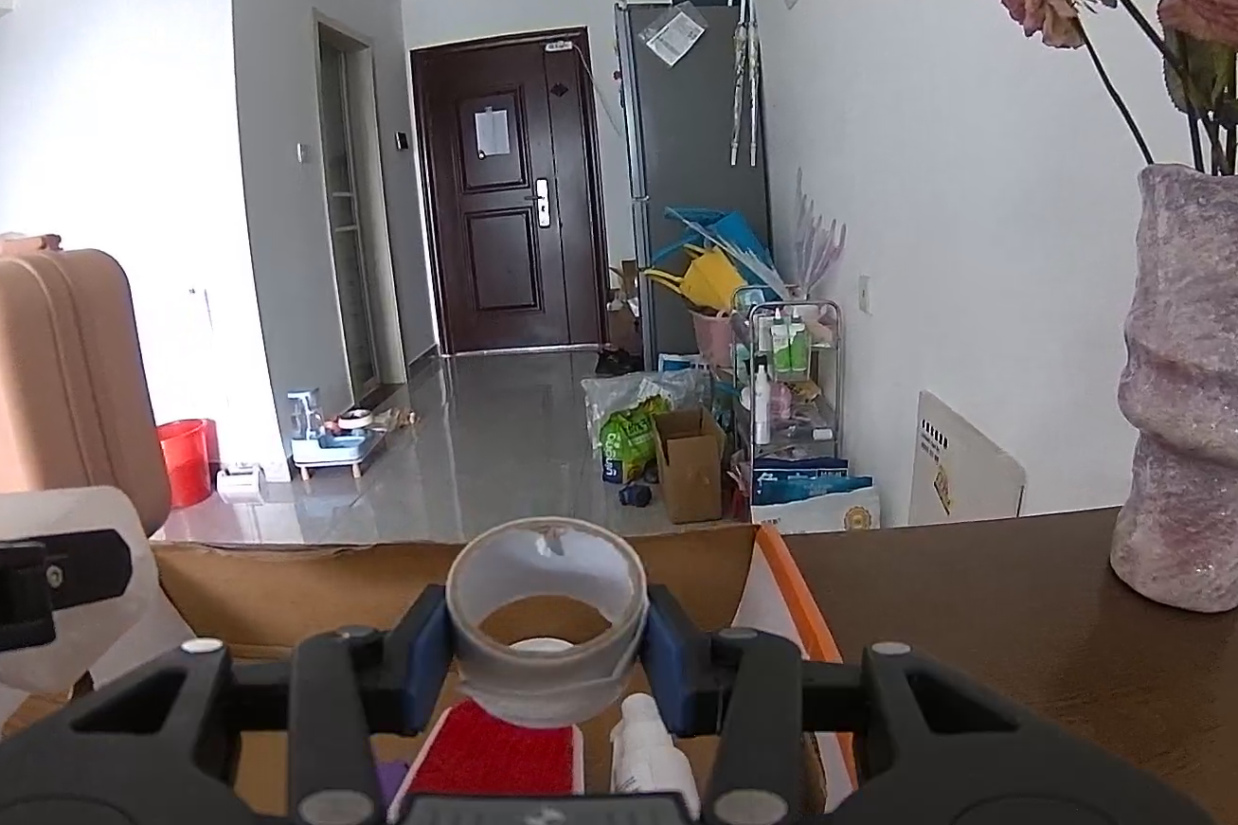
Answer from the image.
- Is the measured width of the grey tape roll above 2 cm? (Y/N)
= Y
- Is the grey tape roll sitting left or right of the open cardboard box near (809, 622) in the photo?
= left
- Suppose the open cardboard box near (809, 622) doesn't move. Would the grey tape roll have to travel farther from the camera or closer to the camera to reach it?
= farther
